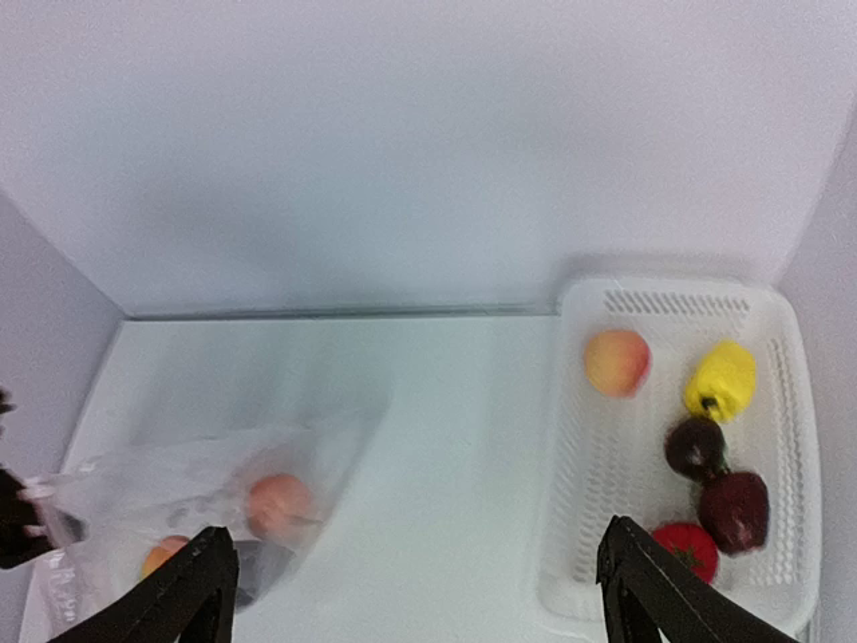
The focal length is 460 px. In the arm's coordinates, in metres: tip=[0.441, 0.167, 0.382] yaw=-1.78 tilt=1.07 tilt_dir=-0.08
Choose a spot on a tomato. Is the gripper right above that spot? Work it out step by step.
Tomato: pixel (686, 541)
Spot straight below the gripper: (513, 584)
Offset right in the picture ~ 0.159 m
Offset up in the picture ~ 0.010 m
Picture right, in the arm's axes = (cos(yaw), sin(yaw)) = (cos(-1.78), sin(-1.78)) = (-0.208, -0.978)
Picture up, in the arm's axes = (-sin(yaw), cos(yaw)) = (0.978, -0.208)
Move = offset right * picture right + offset up * picture up = 0.159 * (-0.208, -0.978) + 0.010 * (0.978, -0.208) = (-0.023, -0.158) m
Target = tip + move = (0.441, 0.167) + (-0.023, -0.158) = (0.418, 0.009) m
Length of the move = sqrt((-0.023)**2 + (-0.158)**2) = 0.160 m
Lined up (within 0.02 m)? 0.160 >= 0.02, so no
